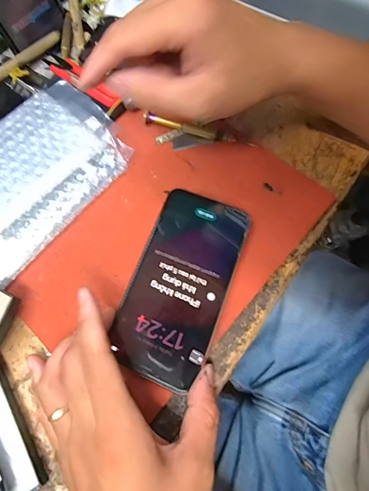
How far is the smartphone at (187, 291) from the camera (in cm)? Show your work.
Edges: (211, 199), (142, 377)
Physical span parallel to the image plane ~ 14.8 cm
Apparent span = sqrt((211 - 142)**2 + (377 - 199)**2) = 191 px
Focal length ~ 350 px
Distance from the camera = focal length * physical span / apparent span = 350 * 14.8 / 191 = 27.1 cm
